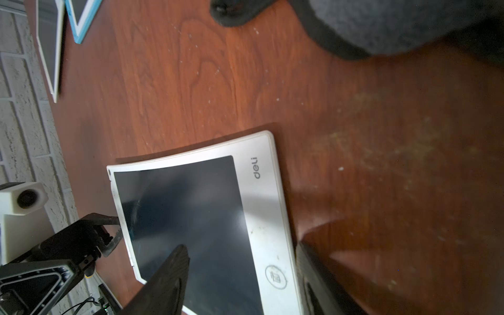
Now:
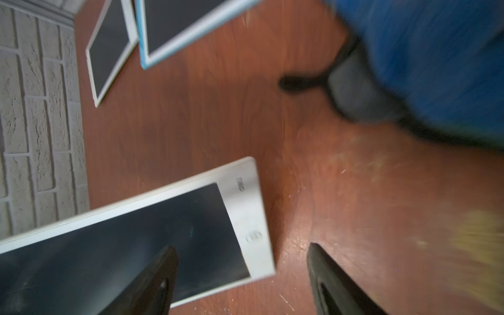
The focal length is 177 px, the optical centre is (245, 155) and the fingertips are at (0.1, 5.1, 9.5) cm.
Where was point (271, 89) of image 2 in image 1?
[210, 30]
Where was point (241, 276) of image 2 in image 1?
out of view
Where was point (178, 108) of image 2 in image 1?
[115, 89]
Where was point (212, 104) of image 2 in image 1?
[145, 73]
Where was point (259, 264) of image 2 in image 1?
out of view
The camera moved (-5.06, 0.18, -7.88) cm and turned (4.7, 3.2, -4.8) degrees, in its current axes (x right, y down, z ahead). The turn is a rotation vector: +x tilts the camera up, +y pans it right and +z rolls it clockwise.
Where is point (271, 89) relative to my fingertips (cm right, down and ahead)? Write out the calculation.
Match in image 1: (210, 30)
Lens distortion: small
Corrected for the turn = (210, 30) rotated by (-4.7, -3.2, 4.8) degrees = (211, 47)
Parallax in x = 211 - 271 = -60 px
Pixels from centre = 211 - 245 = -34 px
Depth = (focal length * move right - pixels from centre * move ahead) / parallax = (177 * (-5.06) - (-34) * (-7.88)) / (-60) = (-895.62 - 267.92) / (-60) = -1163.54 / (-60) = 19.4 cm
Right of the camera: about 2.8 cm
Down from the camera: about -6.7 cm
From the fingertips = (right, down, depth) - fingertips = (2.8, -6.7, 19.4) - (0.1, 5.1, 9.5) = (2.7, -11.8, 9.9) cm
Is that point where the fingertips would close? no
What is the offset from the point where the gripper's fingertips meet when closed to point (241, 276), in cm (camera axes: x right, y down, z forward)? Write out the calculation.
Match in image 1: out of view, so can't triangulate
Depth: about 18.9 cm
Right of the camera: about -0.4 cm
Down from the camera: about 12.0 cm
From the fingertips = (right, down, depth) - fingertips = (-0.4, 12.0, 18.9) - (0.1, 5.1, 9.5) = (-0.5, 6.9, 9.4) cm
Is that point where the fingertips would close? no
